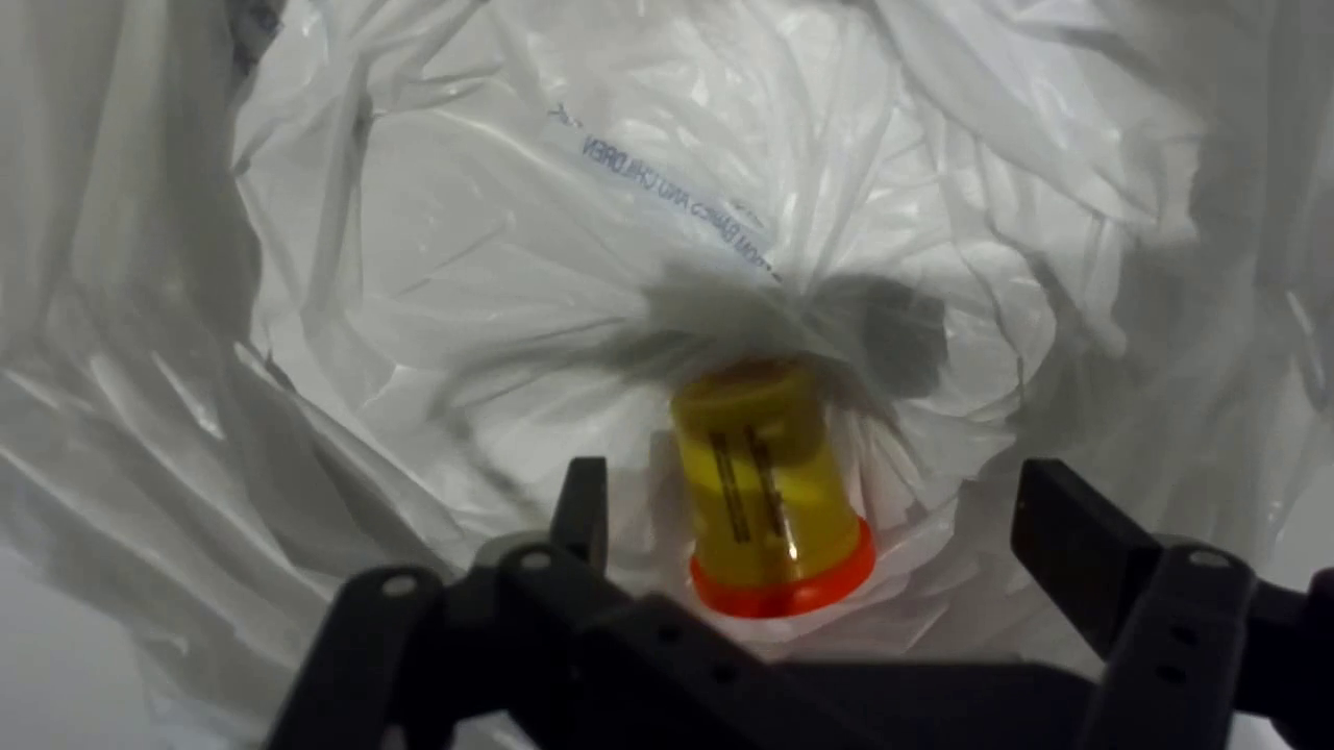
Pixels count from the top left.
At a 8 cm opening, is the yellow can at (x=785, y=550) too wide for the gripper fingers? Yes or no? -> no
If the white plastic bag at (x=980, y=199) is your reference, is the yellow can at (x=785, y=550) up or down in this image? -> down
